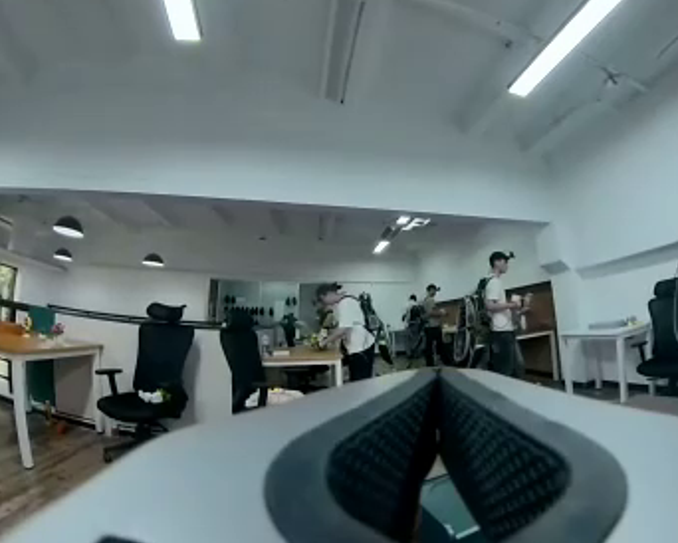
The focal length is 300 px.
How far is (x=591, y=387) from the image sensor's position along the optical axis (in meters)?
2.665

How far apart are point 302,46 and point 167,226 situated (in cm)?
439.5

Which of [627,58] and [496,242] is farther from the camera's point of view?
[496,242]

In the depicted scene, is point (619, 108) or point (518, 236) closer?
point (619, 108)

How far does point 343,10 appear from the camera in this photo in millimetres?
1949

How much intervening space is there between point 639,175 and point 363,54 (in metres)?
2.981

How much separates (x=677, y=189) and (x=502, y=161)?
201.2cm

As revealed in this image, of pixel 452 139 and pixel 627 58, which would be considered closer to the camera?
pixel 627 58

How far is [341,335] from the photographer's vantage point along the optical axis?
130.00 inches

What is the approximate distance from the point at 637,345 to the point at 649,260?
922 millimetres

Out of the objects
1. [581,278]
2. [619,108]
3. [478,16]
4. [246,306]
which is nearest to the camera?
[478,16]

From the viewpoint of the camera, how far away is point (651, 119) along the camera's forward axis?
1559 millimetres

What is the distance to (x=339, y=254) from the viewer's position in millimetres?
5544

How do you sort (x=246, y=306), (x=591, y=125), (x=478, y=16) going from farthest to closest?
(x=246, y=306)
(x=591, y=125)
(x=478, y=16)

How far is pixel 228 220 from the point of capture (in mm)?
5273

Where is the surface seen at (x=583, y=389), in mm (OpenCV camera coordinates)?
(2719, 1540, 2681)

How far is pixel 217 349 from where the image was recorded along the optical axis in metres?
2.545

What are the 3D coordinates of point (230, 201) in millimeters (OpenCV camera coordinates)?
(-1050, -642, 2894)

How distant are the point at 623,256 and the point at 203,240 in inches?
250.55

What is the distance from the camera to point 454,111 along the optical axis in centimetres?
303.7

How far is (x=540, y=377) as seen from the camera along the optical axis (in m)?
3.693

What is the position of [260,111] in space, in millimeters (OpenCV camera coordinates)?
(-895, -1616, 2954)

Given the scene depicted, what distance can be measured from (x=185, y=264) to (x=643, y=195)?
675.9 cm
